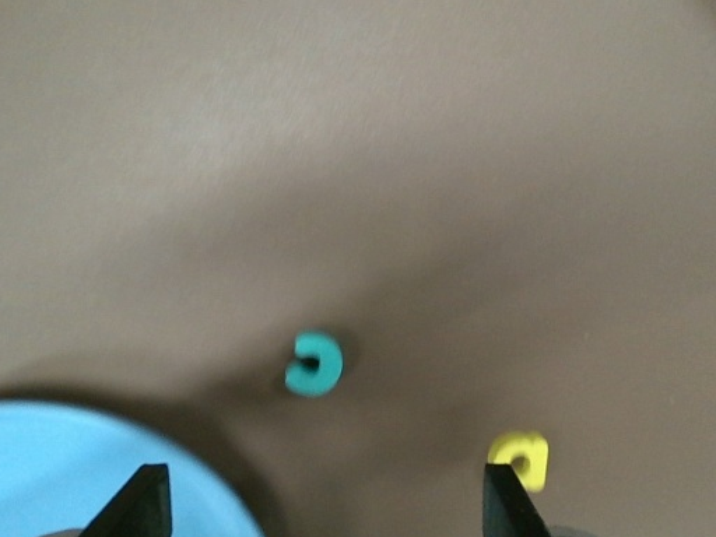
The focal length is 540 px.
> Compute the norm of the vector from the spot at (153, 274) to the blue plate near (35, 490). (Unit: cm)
10.2 centimeters
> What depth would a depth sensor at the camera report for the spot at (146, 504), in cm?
13.4 centimeters
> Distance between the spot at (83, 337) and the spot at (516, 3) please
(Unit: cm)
22.0 centimeters
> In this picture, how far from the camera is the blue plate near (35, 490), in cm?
22.1 centimeters
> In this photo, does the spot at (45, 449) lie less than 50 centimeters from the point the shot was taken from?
yes
